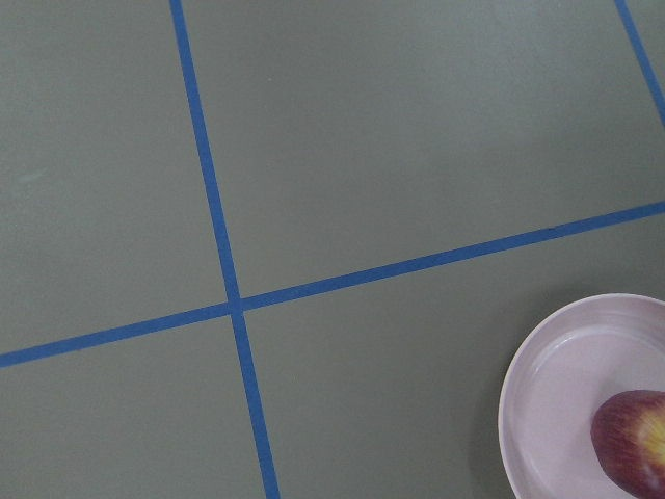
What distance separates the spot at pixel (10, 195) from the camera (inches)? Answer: I'd say 15.6 inches.
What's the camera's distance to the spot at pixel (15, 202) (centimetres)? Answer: 39.6 centimetres, roughly.
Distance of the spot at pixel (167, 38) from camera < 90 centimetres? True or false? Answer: True.
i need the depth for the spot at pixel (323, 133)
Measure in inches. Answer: It's 16.4 inches away.
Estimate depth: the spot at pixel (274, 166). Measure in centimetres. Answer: About 40.9 centimetres.
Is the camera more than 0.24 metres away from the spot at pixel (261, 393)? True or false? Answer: True.
